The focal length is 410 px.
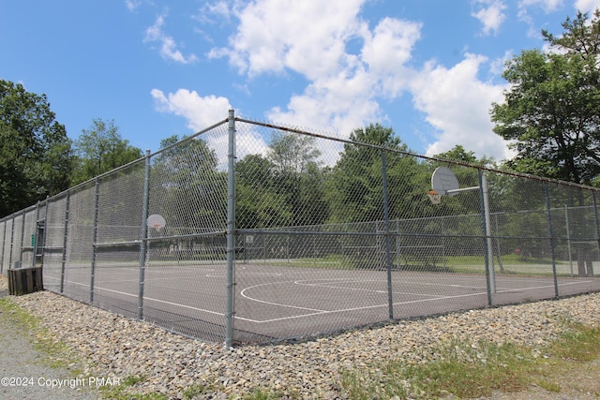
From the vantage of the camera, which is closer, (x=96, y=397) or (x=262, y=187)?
(x=96, y=397)

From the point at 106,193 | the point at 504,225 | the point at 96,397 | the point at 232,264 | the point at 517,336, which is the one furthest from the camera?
the point at 504,225

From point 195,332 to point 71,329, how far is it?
2.42m

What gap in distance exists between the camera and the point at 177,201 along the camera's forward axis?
6.96 metres

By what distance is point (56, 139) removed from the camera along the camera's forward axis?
52.8 metres

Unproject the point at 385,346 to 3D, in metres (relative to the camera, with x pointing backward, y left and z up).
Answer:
(-5.38, -1.13, -1.93)

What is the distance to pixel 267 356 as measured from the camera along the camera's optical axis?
15.5 feet

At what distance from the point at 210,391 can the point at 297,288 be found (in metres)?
9.93

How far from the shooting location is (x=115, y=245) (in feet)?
30.5

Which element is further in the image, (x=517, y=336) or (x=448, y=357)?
(x=517, y=336)

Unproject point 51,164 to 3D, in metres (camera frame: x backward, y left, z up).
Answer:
(-50.25, 30.71, 4.40)

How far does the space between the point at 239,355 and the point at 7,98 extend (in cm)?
5625

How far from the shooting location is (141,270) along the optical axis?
6867mm

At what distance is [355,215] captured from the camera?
26.1 feet

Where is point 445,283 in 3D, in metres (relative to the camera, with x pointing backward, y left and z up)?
(-12.70, -4.54, -2.60)

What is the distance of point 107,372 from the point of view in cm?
468

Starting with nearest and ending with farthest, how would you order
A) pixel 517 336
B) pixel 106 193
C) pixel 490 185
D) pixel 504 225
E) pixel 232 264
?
pixel 232 264, pixel 517 336, pixel 106 193, pixel 490 185, pixel 504 225

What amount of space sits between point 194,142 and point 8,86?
55876 millimetres

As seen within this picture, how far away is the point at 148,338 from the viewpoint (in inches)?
233

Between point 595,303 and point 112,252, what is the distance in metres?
11.5

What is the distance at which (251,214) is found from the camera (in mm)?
5598

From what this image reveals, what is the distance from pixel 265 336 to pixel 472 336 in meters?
3.08
